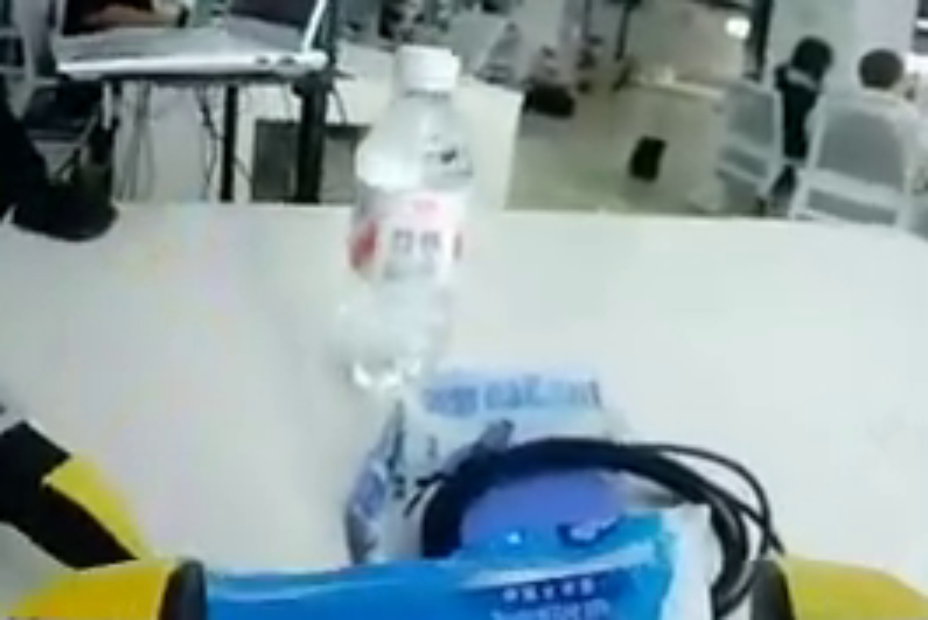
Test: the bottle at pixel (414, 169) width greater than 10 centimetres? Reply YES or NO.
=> NO
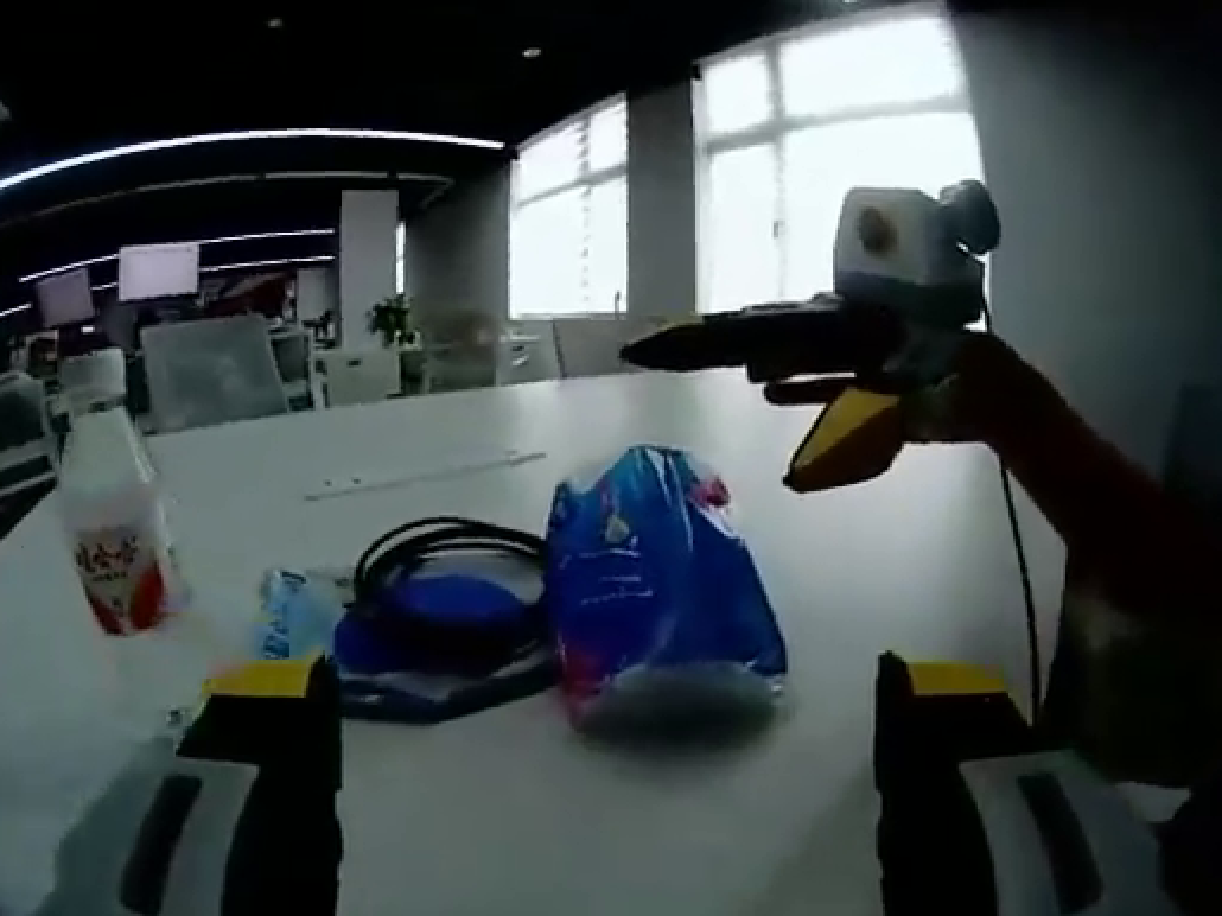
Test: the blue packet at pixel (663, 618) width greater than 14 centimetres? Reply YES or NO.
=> NO
